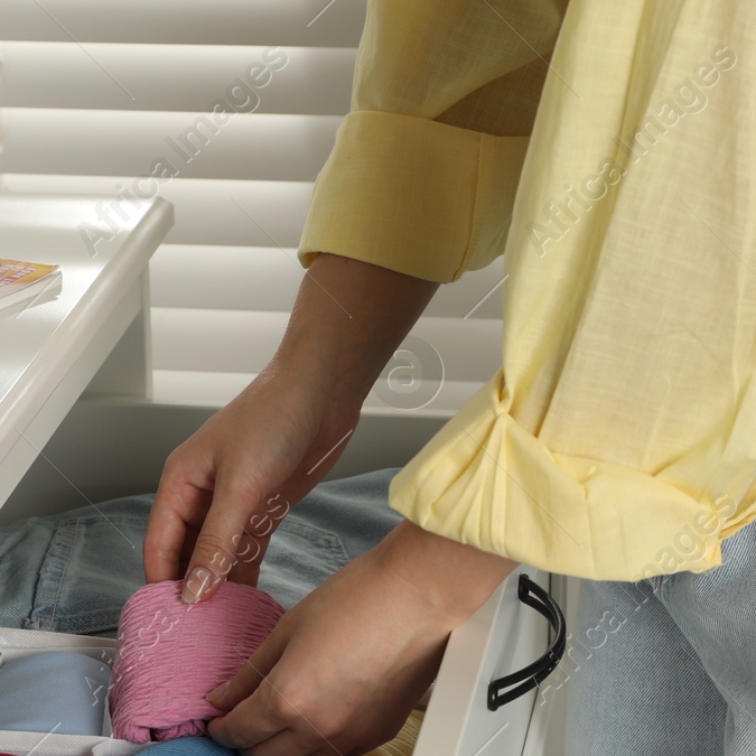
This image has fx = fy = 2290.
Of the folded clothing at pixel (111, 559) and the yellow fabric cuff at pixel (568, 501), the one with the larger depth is the folded clothing.
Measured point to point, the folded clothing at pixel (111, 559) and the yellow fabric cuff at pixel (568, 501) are 456 millimeters apart.
